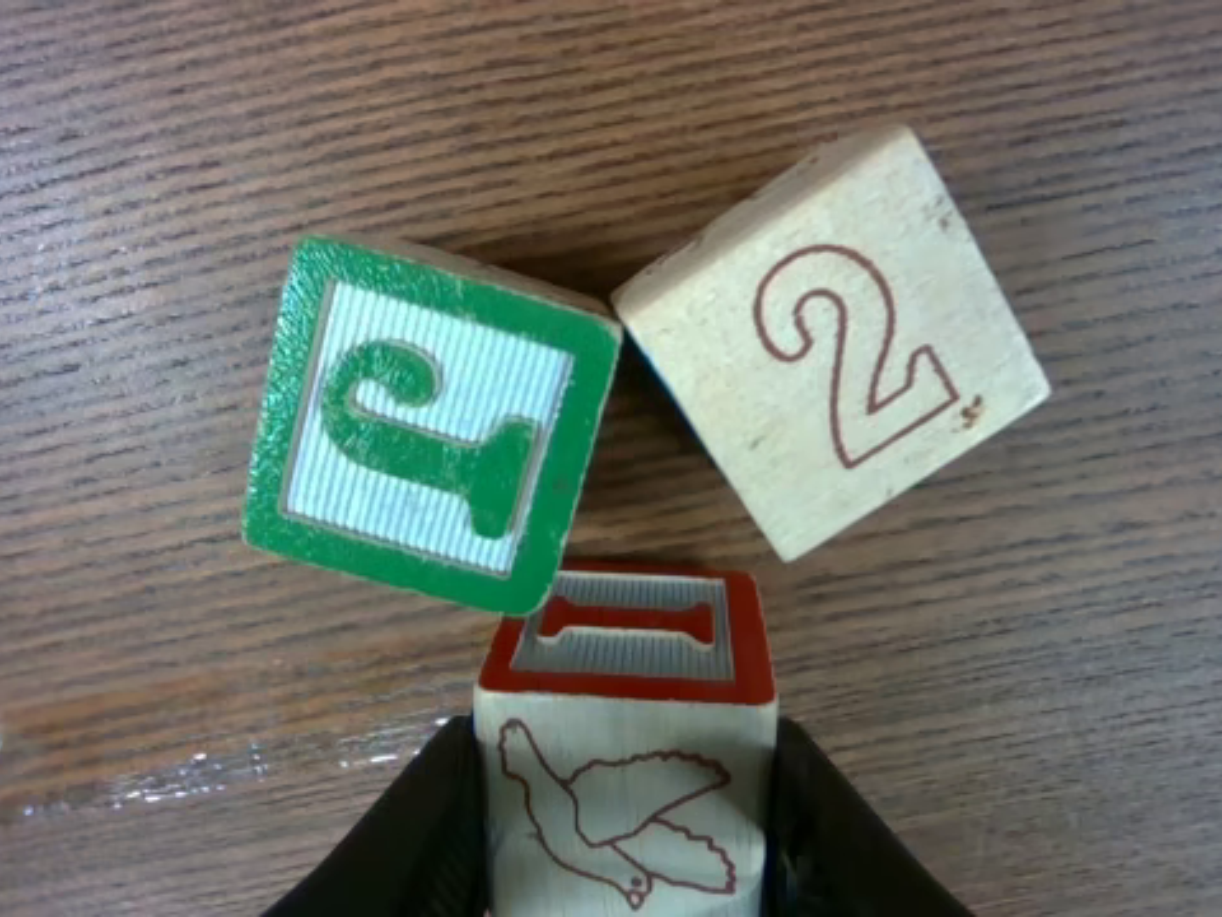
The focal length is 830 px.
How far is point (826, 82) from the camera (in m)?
0.098
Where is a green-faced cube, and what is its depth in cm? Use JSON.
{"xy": [444, 360], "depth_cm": 7.4}
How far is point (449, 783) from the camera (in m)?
0.076
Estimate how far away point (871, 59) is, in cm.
9.7
